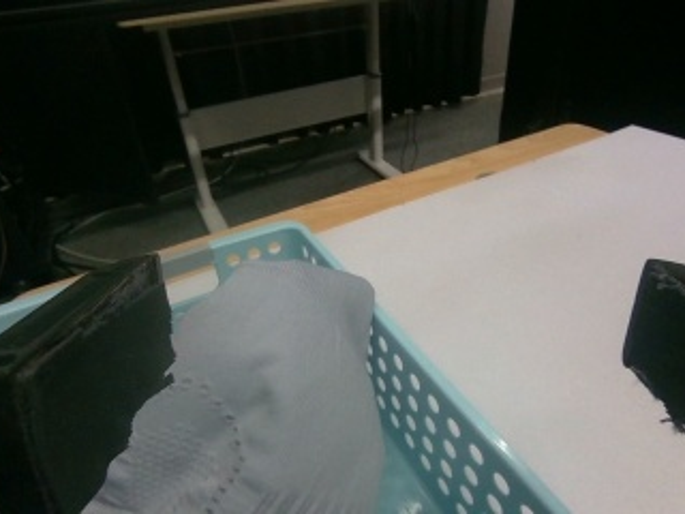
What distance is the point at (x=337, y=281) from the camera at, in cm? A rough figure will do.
It's about 21 cm away.
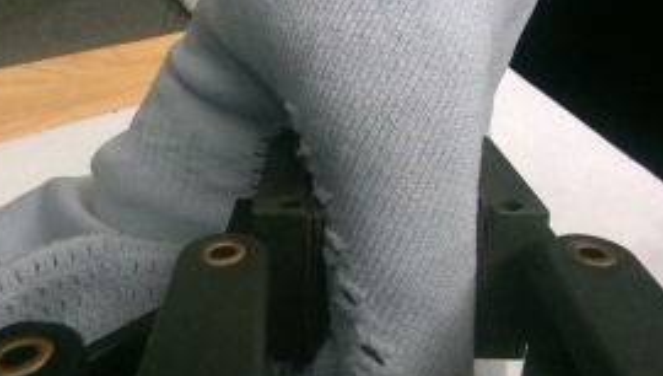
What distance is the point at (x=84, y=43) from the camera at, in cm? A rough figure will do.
It's about 134 cm away.
